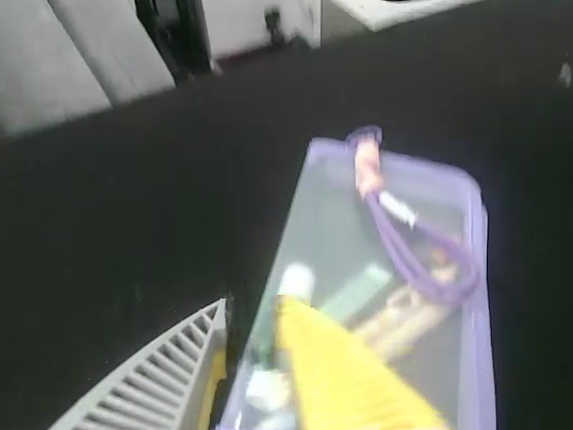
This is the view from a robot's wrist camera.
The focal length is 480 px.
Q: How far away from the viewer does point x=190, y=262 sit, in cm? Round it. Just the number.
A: 34
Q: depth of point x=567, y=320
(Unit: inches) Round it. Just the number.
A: 11
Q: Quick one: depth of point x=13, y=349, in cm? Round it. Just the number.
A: 31
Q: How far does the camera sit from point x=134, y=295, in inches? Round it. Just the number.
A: 13
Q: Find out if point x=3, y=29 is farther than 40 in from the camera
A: No.
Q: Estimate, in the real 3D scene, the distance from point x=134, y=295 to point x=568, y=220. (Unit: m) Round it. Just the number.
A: 0.31
